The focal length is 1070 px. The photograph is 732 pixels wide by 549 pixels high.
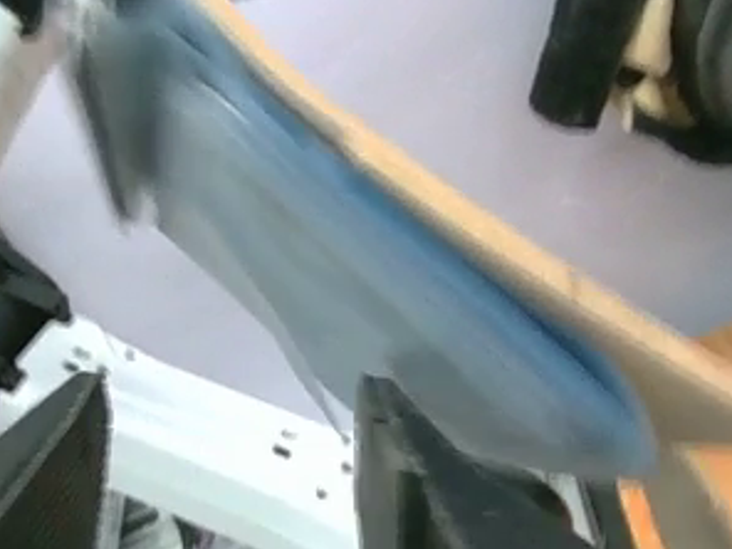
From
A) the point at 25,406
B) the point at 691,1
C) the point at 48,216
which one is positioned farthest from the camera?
the point at 48,216

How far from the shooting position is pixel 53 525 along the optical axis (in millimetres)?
122

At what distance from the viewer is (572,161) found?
28.35 inches

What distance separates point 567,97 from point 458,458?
0.54 m

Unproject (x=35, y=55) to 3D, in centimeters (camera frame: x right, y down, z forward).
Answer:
(-11.9, -7.9, 37.4)

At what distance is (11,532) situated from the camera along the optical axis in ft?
0.34

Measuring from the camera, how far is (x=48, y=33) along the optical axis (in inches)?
14.32

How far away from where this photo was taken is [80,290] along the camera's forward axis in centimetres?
75.9

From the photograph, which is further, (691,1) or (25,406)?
(691,1)

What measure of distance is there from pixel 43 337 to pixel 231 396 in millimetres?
92

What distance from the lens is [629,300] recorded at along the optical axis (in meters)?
0.77

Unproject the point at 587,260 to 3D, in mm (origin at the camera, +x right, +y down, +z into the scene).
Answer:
(151, -10, 753)

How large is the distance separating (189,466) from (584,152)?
1.247 feet

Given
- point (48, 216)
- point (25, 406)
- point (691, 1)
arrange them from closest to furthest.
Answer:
point (25, 406), point (691, 1), point (48, 216)

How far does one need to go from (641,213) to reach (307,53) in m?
0.25

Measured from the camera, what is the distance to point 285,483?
451 millimetres

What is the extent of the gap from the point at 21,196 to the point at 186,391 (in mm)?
314

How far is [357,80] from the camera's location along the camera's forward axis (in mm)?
696

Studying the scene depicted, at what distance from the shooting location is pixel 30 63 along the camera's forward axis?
377 mm

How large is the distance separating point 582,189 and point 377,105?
15.0cm

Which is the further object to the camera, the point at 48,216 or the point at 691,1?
the point at 48,216

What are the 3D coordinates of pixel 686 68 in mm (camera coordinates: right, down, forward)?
(177, -116, 611)

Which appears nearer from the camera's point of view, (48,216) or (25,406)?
(25,406)
